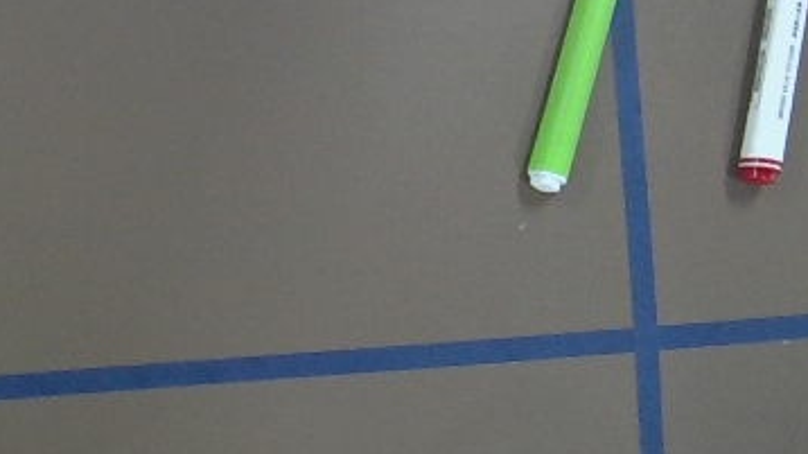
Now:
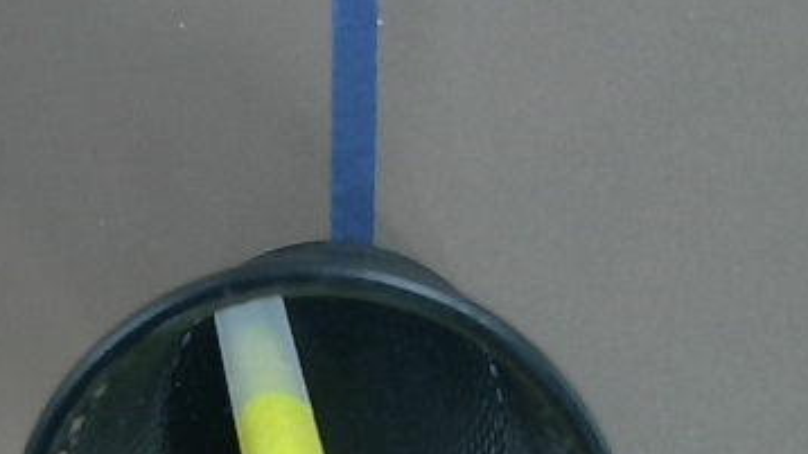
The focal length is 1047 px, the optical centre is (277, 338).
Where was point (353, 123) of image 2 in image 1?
out of view
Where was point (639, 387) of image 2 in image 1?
out of view
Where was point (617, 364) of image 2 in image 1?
out of view
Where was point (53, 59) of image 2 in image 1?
out of view
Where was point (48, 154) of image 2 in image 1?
out of view
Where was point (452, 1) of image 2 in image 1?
[703, 447]
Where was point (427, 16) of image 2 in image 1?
out of view
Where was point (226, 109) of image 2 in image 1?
out of view
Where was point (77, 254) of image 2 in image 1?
out of view
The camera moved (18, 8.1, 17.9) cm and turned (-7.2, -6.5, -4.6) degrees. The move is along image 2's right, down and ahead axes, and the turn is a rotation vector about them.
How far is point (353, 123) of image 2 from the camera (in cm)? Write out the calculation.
Match in image 1: out of view, so can't triangulate
Depth by eye ≈ 23.4 cm
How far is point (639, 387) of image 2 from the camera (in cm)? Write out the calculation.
Match in image 1: out of view, so can't triangulate
Depth by eye ≈ 23.9 cm
